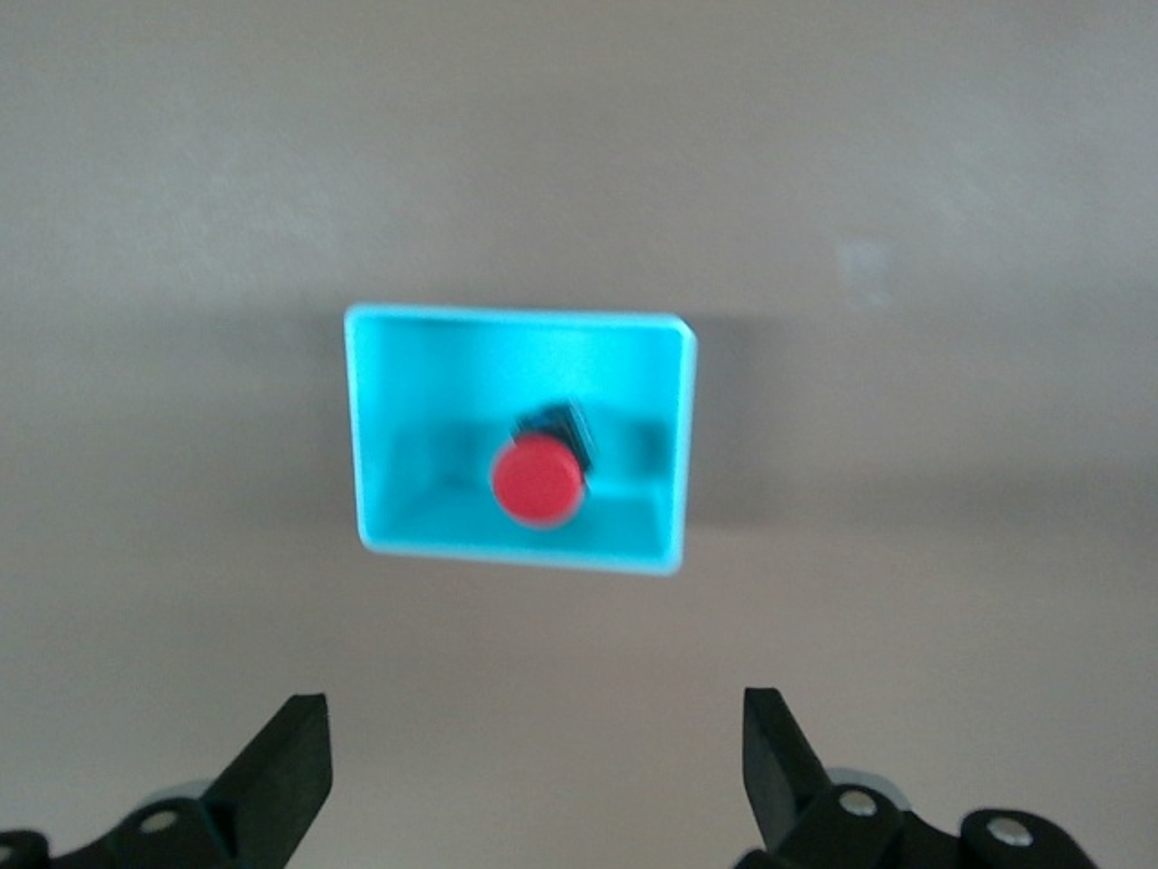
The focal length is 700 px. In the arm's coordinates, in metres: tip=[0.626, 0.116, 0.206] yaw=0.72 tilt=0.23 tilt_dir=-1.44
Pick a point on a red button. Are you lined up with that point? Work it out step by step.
Red button: at (536, 482)
Going straight down, the gripper lands at: (615, 449)
Error right in the picture ≈ -0.026 m
Error up in the picture ≈ 0.008 m (as if seen from straight overhead; perspective puts the point's pixel below the landing spot)
Picture right, in the arm's axes = (cos(yaw), sin(yaw)) = (cos(0.72), sin(0.72)) = (0.752, 0.659)
Picture up, in the arm's axes = (-sin(yaw), cos(yaw)) = (-0.659, 0.752)
Move = error right × picture right + error up × picture up = -0.026 × (0.752, 0.659) + 0.008 × (-0.659, 0.752) = (-0.025, -0.011) m
Target = tip + move = (0.626, 0.116) + (-0.025, -0.011) = (0.601, 0.105) m
Distance to move = √((-0.025)² + (-0.011)²) = 0.027 m
Lined up (within 0.02 m)? 0.027 ≥ 0.02, so no
